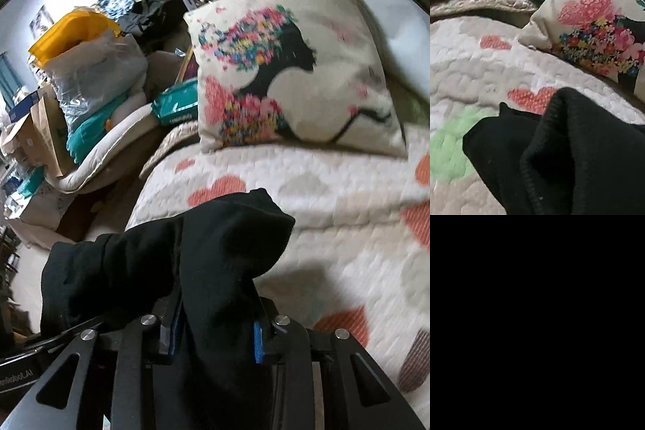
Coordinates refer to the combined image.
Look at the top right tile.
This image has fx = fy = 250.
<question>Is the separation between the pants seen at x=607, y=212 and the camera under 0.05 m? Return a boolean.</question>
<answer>False</answer>
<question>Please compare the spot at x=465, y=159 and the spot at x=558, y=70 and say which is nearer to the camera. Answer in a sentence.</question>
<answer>It looks like the spot at x=465, y=159 is nearer.</answer>
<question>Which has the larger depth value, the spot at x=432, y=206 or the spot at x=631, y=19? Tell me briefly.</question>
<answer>Farther: the spot at x=631, y=19</answer>
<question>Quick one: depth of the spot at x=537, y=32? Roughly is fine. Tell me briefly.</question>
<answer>Estimated at 0.38 m.</answer>
